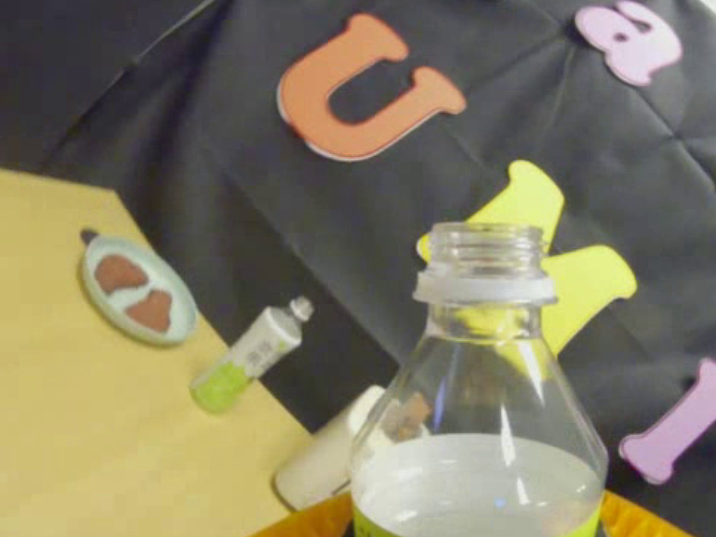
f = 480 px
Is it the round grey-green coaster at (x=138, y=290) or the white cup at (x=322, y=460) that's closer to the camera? The white cup.
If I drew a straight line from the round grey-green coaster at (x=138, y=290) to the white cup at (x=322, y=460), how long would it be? 40.8 centimeters.
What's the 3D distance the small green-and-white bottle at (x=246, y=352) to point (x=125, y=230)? 43.7 centimeters.
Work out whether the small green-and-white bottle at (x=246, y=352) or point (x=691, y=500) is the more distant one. Point (x=691, y=500).
